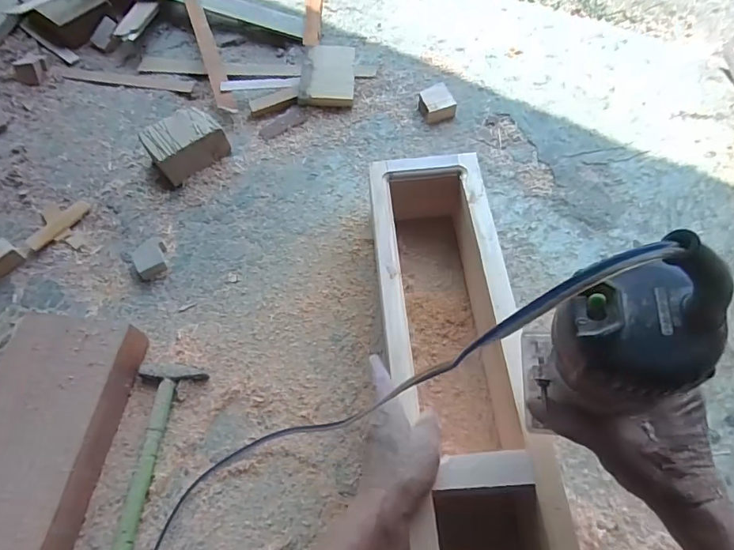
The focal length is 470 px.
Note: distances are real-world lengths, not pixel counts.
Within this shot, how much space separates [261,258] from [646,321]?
57.4cm

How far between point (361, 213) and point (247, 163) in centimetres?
23.0

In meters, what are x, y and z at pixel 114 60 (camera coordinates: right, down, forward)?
(-0.545, -0.463, 0.994)

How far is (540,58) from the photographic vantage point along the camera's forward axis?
893 mm

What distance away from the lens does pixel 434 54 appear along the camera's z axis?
922mm

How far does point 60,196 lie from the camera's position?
810 millimetres

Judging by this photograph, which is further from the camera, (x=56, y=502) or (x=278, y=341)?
(x=278, y=341)

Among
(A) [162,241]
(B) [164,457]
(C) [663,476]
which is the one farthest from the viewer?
(A) [162,241]

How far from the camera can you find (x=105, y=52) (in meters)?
1.001

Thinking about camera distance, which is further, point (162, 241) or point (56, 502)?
point (162, 241)

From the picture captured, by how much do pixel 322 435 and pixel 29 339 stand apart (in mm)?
400

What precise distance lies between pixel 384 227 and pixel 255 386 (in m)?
0.270

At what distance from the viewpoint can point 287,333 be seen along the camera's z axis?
2.155ft

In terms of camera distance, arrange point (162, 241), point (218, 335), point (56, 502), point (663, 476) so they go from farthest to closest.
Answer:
point (162, 241) > point (218, 335) > point (56, 502) > point (663, 476)

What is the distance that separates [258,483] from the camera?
56.2cm

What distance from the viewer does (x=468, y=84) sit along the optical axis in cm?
87.8

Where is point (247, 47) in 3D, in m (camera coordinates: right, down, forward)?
(-0.255, -0.482, 0.988)

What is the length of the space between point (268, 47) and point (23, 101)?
0.513 m

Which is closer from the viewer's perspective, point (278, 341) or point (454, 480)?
point (454, 480)

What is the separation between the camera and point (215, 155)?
814 millimetres

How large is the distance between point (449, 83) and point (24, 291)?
804 millimetres

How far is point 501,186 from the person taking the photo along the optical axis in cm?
76.3

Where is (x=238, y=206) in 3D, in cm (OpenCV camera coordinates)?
(-21.6, -11.5, 77.9)
